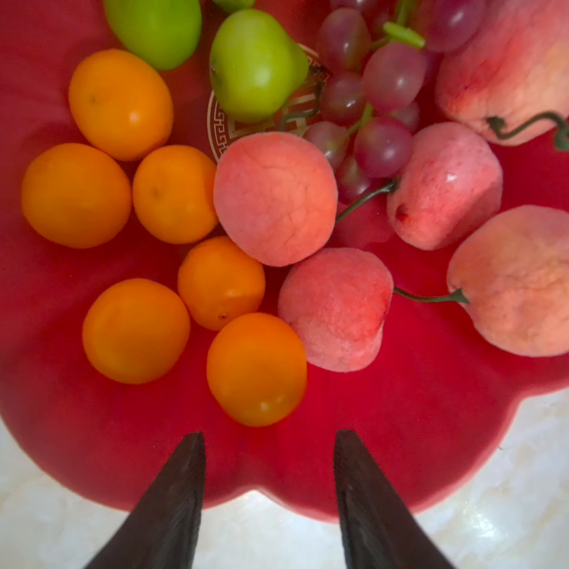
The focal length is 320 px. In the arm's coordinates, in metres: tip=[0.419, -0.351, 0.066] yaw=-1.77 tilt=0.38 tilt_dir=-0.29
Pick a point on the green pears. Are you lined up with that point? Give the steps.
Green pears: at (254, 64)
Going straight down, the gripper lands at: (262, 443)
Offset right in the image ≈ -0.002 m
Offset up in the image ≈ 0.112 m
Image right, in the arm's axes = (cos(yaw), sin(yaw)) = (cos(-1.77), sin(-1.77)) = (-0.198, -0.980)
Image up, in the arm's axes = (-sin(yaw), cos(yaw)) = (0.980, -0.198)
Move = offset right × image right + offset up × image up = -0.002 × (-0.198, -0.980) + 0.112 × (0.980, -0.198) = (0.110, -0.020) m
Target = tip + move = (0.419, -0.351) + (0.110, -0.020) = (0.529, -0.371) m
Distance to move = √(0.110² + (-0.020)²) = 0.112 m
Lined up (within 0.02 m)? 0.112 ≥ 0.02, so no
